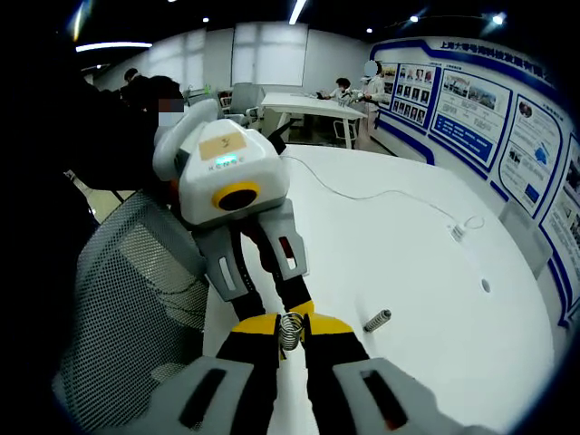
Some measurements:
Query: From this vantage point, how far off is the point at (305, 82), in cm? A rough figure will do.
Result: 354 centimeters
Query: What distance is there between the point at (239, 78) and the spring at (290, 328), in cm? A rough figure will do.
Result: 484 centimeters
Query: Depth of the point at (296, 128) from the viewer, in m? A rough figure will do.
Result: 3.46 meters
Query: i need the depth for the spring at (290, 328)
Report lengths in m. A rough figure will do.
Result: 0.12 meters
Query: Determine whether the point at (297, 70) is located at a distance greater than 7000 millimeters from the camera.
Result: no
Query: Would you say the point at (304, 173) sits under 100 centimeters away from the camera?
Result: yes
